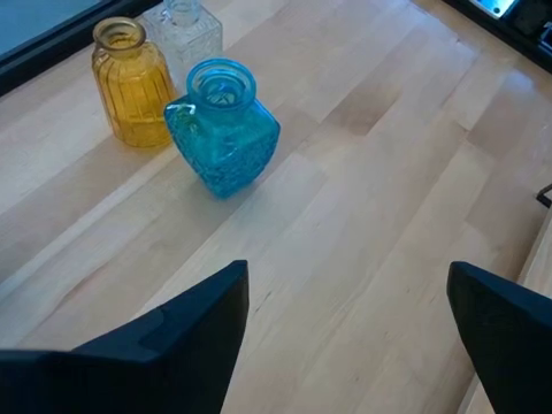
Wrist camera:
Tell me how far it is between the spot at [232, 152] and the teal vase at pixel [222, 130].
~1.8 centimeters
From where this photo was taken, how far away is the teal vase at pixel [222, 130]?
Looks like 27.5 centimeters.
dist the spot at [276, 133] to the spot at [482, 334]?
23.8 centimeters or so.
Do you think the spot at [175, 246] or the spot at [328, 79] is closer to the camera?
Should be the spot at [175, 246].
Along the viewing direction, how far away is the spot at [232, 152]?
Maybe 28.5 centimeters.
